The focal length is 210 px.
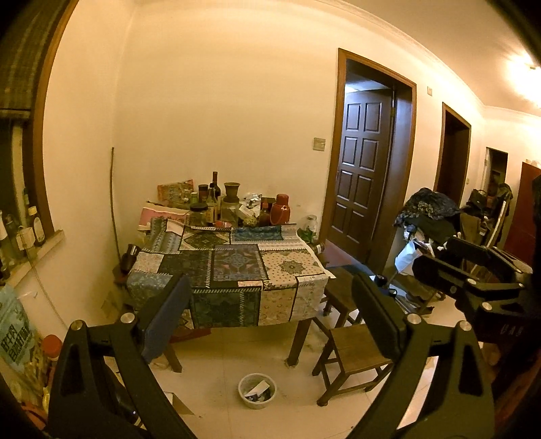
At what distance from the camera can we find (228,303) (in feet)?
2.235

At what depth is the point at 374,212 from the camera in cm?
201.5

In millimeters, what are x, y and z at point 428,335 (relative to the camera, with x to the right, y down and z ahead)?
(71, 53, 61)

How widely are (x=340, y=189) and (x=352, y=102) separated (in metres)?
1.087

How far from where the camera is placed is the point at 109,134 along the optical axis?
0.961 meters

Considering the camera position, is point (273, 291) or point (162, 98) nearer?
point (273, 291)

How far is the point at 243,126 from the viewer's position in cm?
119.7

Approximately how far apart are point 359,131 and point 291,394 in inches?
96.46

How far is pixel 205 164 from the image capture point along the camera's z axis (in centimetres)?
123.1

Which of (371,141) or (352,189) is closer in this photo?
(371,141)

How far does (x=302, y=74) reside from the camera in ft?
3.724

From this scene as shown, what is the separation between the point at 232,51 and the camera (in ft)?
3.232

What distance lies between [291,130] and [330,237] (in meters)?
1.775

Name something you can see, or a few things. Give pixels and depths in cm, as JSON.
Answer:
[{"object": "patchwork cloth", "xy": [230, 263], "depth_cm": 79.6}, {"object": "open door", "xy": [365, 169], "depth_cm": 205.1}, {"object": "low wooden stool", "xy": [355, 351], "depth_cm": 69.3}, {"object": "small white trash bin", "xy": [257, 391], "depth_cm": 76.3}, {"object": "cluttered rack", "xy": [429, 216], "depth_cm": 143.0}, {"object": "red flask", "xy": [280, 212], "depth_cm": 107.2}]

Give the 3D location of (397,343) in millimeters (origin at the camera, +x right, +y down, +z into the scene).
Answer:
(57, 57, 67)

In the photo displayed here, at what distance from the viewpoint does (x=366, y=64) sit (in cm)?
114.6

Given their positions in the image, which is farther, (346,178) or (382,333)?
(346,178)

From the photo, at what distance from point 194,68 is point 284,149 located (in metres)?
0.810
